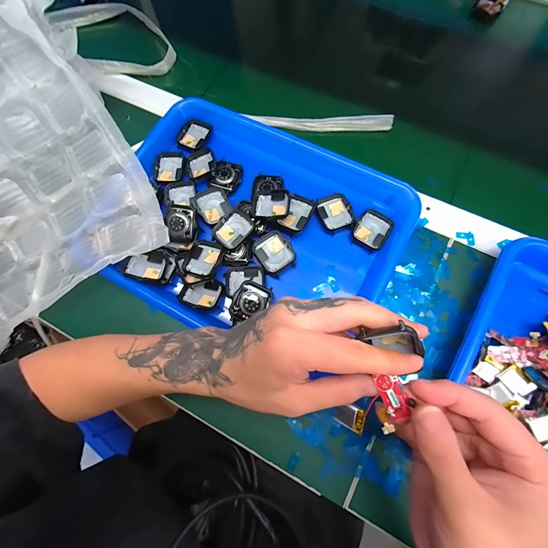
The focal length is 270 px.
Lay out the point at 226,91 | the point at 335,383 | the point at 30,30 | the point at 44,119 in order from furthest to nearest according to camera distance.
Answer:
the point at 226,91
the point at 44,119
the point at 30,30
the point at 335,383

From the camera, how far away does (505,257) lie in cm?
27.5

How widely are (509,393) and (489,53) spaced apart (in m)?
1.01

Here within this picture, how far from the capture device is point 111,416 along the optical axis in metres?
0.79

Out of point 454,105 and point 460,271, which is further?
point 454,105

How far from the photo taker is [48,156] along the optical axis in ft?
0.98

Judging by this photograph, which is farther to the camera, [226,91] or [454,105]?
[226,91]

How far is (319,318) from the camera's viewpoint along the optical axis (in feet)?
0.55

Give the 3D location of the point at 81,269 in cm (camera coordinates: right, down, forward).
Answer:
(-20.6, -0.5, 29.2)

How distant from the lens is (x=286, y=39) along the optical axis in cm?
207.5

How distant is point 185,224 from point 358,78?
1.07 m

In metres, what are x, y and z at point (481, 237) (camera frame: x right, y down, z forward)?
(0.239, -0.042, 0.312)

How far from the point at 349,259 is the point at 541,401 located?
0.684 ft

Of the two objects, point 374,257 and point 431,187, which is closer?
point 374,257

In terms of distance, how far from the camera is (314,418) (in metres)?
0.27

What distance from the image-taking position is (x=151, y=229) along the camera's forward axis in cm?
28.0

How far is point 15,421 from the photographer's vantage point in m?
0.22

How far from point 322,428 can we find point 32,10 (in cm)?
50.2

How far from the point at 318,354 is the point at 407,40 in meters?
0.73

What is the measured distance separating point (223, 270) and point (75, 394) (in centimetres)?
17.4

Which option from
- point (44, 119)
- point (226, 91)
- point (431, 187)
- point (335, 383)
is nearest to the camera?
point (335, 383)

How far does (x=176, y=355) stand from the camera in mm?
208

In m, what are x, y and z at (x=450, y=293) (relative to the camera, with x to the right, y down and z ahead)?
(0.193, 0.021, 0.296)
